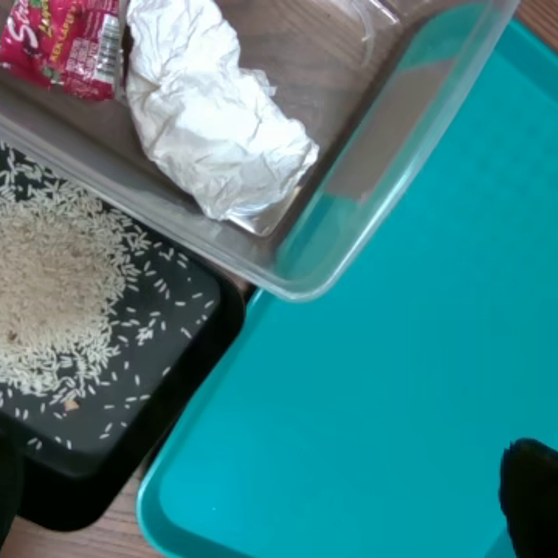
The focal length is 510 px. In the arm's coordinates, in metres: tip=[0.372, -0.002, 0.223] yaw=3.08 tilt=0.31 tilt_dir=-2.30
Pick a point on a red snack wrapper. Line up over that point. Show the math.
Red snack wrapper: pixel (61, 39)
Going straight down, the gripper lands at: (192, 257)
Gap right in the picture ≈ -0.065 m
Gap up in the picture ≈ 0.119 m
Picture right, in the arm's axes = (cos(yaw), sin(yaw)) = (cos(3.08), sin(3.08)) = (-0.998, 0.062)
Picture up, in the arm's axes = (-sin(yaw), cos(yaw)) = (-0.062, -0.998)
Move = gap right × picture right + gap up × picture up = -0.065 × (-0.998, 0.062) + 0.119 × (-0.062, -0.998) = (0.057, -0.123) m
Goal = tip + move = (0.372, -0.002) + (0.057, -0.123) = (0.429, -0.125) m
Distance to move = √(0.057² + (-0.123)²) = 0.136 m
Lined up before the move (within 0.02 m)? 0.136 ≥ 0.02, so no
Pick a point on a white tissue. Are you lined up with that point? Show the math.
White tissue: pixel (222, 141)
Going straight down, the gripper lands at: (192, 257)
Gap right in the picture ≈ 0.014 m
Gap up in the picture ≈ 0.068 m
Picture right, in the arm's axes = (cos(yaw), sin(yaw)) = (cos(3.08), sin(3.08)) = (-0.998, 0.062)
Picture up, in the arm's axes = (-sin(yaw), cos(yaw)) = (-0.062, -0.998)
Move = gap right × picture right + gap up × picture up = 0.014 × (-0.998, 0.062) + 0.068 × (-0.062, -0.998) = (-0.018, -0.067) m
Goal = tip + move = (0.372, -0.002) + (-0.018, -0.067) = (0.354, -0.069) m
Distance to move = √((-0.018)² + (-0.067)²) = 0.069 m
Lined up (within 0.02 m)? 0.069 ≥ 0.02, so no
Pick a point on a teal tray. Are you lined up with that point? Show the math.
Teal tray: pixel (495, 332)
Going straight down, the gripper lands at: (192, 257)
Gap right in the picture ≈ 0.217 m
Gap up in the picture ≈ -0.060 m
Picture right, in the arm's axes = (cos(yaw), sin(yaw)) = (cos(3.08), sin(3.08)) = (-0.998, 0.062)
Picture up, in the arm's axes = (-sin(yaw), cos(yaw)) = (-0.062, -0.998)
Move = gap right × picture right + gap up × picture up = 0.217 × (-0.998, 0.062) + (-0.060) × (-0.062, -0.998) = (-0.213, 0.073) m
Goal = tip + move = (0.372, -0.002) + (-0.213, 0.073) = (0.159, 0.071) m
Distance to move = √((-0.213)² + 0.073²) = 0.225 m
Lined up (within 0.02 m)? 0.225 ≥ 0.02, so no
